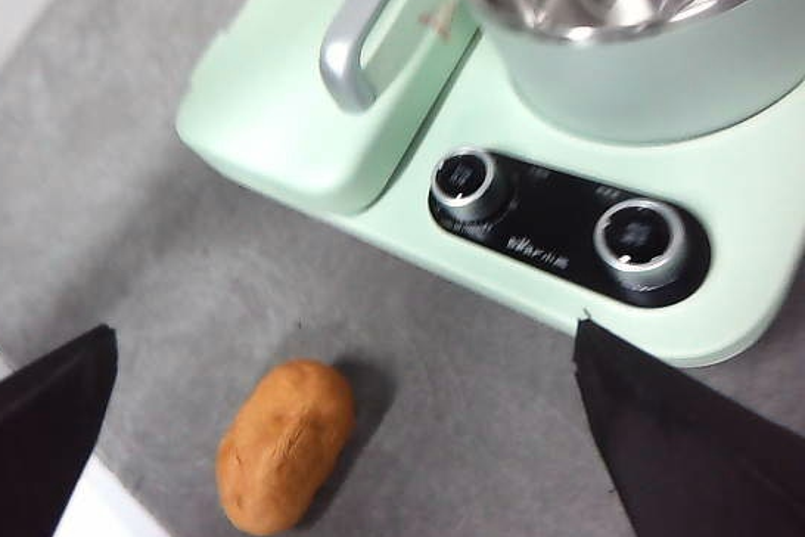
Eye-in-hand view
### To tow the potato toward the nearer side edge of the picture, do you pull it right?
no

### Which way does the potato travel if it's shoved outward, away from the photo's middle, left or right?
left

